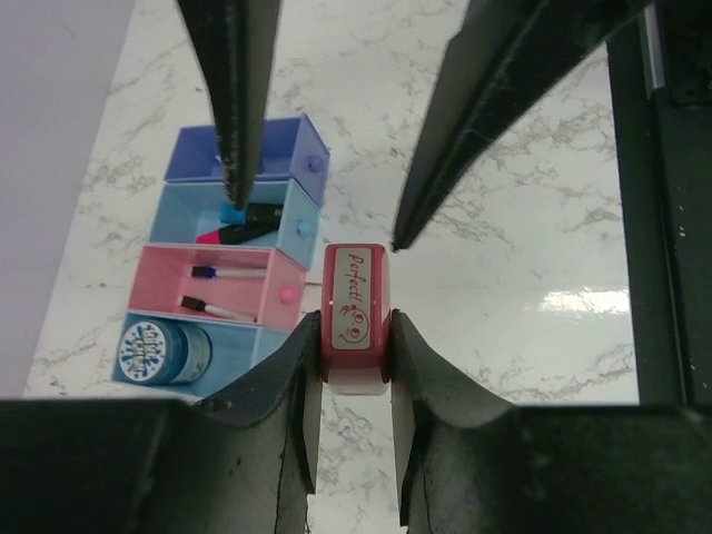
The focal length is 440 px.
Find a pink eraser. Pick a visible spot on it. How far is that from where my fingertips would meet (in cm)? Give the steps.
Where the fingertips would meet: at (357, 322), depth ≈ 14.9 cm
Pink eraser: at (354, 292), depth ≈ 11.8 cm
Forward = object depth − fingertip depth = 11.8 − 14.9 = -3.1 cm
Right of the fingertips ≈ 0.0 cm
Down from the fingertips ≈ -1.2 cm
Distance = √(forward² + right² + down²) = √((-3.1)² + 0.0² + (-1.2)²) = 3.3 cm
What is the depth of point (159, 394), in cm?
50.1
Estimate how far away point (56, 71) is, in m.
0.605
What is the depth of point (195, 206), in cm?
53.1
